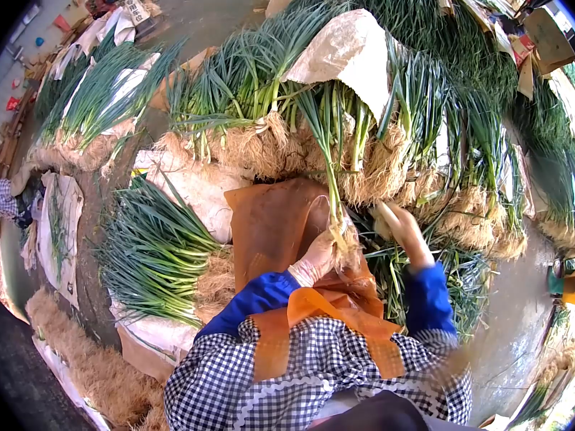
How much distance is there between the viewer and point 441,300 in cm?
34.5

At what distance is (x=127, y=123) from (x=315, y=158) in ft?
4.180

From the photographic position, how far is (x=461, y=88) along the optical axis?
0.584 metres

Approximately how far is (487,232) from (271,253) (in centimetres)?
86.3

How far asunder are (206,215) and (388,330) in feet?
2.706

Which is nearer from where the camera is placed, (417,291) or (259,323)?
(259,323)

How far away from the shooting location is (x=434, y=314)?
0.340m

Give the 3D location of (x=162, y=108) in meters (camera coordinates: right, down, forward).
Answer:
(-0.780, -0.659, 1.081)

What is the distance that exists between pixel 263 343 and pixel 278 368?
0.155 feet

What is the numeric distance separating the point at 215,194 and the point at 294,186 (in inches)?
18.69

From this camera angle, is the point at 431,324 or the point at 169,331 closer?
the point at 431,324

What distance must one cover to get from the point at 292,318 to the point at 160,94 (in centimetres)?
150.7

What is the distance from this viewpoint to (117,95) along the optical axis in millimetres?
999

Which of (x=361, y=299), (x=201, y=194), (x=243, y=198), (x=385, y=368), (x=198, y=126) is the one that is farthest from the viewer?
(x=201, y=194)

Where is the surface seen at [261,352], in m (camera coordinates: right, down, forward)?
(-0.035, 0.171, 0.237)

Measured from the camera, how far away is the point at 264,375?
20.5 centimetres

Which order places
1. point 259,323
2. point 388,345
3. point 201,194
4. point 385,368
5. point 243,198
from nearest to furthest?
point 385,368 → point 388,345 → point 259,323 → point 243,198 → point 201,194

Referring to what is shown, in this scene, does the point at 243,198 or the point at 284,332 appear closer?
the point at 284,332

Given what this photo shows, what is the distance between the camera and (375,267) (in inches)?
28.28

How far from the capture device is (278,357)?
8.95 inches

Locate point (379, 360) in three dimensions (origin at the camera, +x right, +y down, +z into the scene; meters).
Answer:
(0.121, 0.194, 0.228)

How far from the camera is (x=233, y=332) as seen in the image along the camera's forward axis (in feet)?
1.119

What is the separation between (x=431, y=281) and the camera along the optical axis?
1.192 feet
